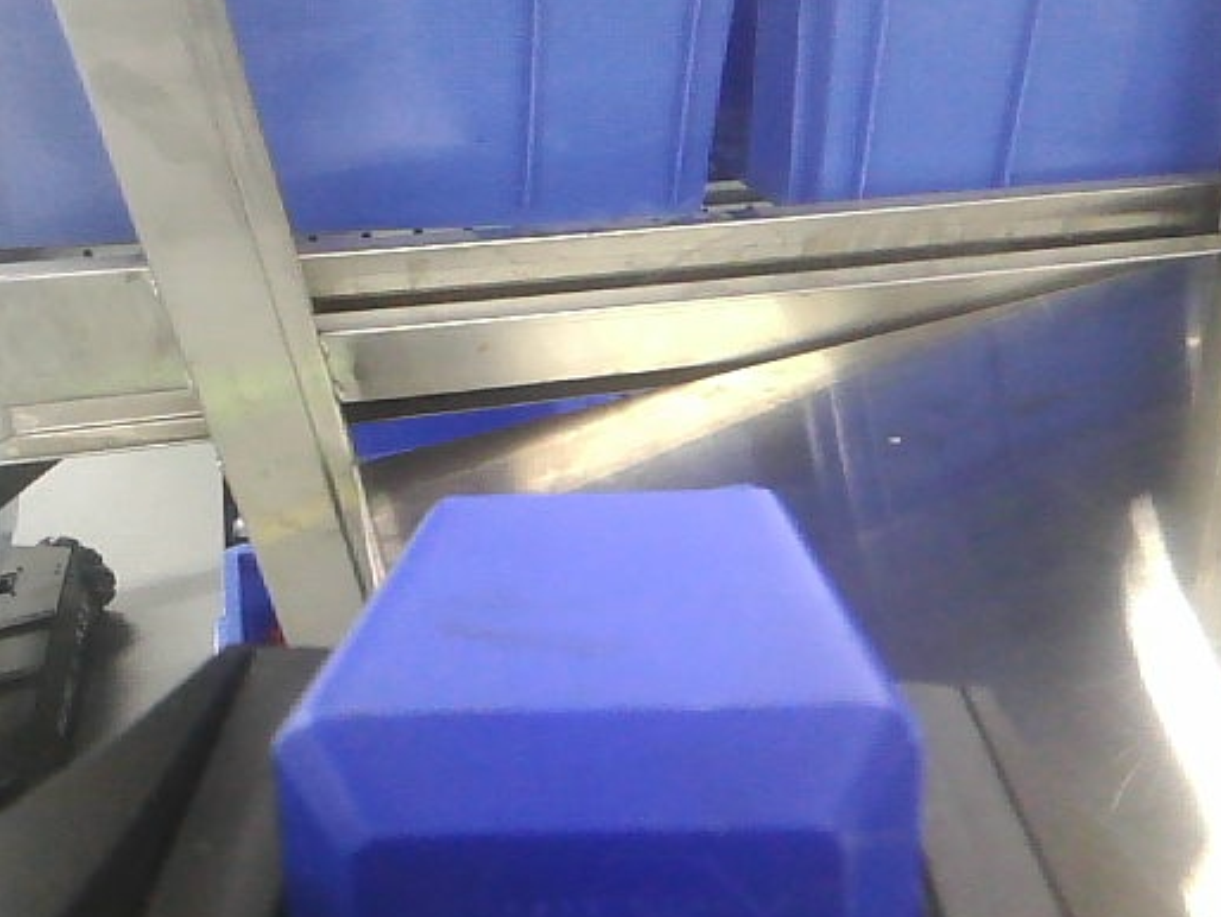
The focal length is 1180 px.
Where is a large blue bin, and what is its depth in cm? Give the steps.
Location: (597, 770)
Edge pixels: (281, 805), (918, 805)
Span in pixels = 918 - 281 = 637 px
Actual span ≈ 3.9 cm
Depth = focal length · actual span / span in pixels = 1180 · 3.9 / 637 = 7.2 cm
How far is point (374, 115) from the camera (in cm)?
63.7
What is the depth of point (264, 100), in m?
0.614
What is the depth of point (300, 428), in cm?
57.9
